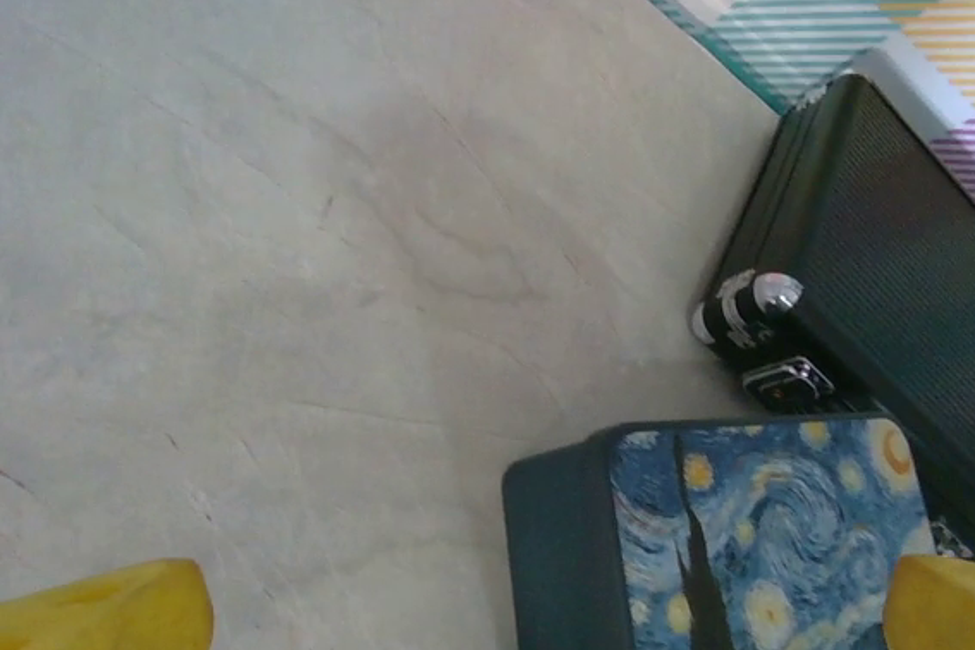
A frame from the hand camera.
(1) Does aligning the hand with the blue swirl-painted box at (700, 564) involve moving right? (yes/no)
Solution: Yes
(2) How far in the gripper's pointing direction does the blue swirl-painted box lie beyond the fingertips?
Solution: The blue swirl-painted box: 9.9 cm.
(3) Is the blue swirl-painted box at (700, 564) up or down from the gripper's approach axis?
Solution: You'd move down.
